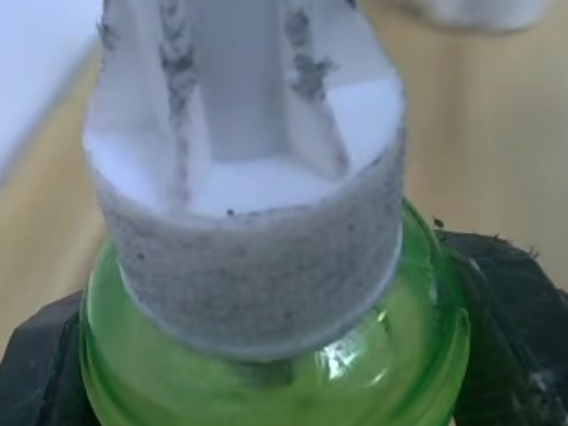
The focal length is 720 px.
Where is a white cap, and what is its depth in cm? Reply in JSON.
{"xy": [258, 239], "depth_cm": 5.6}
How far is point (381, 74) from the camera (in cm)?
6.1
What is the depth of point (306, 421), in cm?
6.6
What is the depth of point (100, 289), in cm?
7.5
